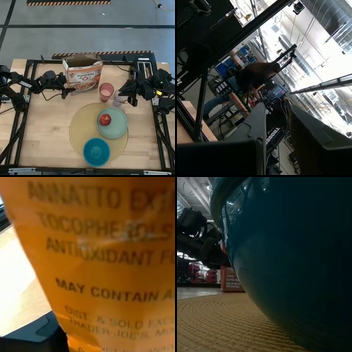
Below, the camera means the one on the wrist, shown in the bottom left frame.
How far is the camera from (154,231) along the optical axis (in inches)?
1.61

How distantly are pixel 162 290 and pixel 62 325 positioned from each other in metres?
0.037

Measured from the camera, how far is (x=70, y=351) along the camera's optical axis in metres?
0.071

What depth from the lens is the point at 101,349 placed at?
6.5 centimetres

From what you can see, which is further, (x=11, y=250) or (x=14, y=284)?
(x=11, y=250)

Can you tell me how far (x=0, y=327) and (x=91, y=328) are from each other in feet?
0.493

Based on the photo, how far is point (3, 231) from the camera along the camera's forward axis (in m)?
0.301

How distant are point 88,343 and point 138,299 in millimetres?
26

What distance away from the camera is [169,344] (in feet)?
0.195

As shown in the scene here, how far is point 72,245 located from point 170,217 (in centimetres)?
2.4

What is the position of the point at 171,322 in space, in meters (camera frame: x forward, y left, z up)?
(0.054, -0.026, -0.018)

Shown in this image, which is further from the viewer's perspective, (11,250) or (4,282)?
(11,250)

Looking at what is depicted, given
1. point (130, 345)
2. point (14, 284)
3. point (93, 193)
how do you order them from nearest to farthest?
point (93, 193) < point (130, 345) < point (14, 284)

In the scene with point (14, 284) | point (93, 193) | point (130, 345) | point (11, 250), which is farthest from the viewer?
point (11, 250)

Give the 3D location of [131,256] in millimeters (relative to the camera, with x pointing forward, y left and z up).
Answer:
(45, -11, 2)

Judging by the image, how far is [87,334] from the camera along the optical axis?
0.206ft

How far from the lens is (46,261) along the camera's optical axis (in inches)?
2.11

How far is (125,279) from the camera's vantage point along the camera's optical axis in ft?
0.157

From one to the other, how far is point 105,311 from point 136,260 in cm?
1.9

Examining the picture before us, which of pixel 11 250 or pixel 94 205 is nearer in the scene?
pixel 94 205

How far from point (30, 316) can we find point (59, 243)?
16.0 centimetres

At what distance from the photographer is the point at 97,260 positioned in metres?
0.047

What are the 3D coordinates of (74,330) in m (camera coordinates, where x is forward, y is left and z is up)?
(0.065, 0.004, -0.023)
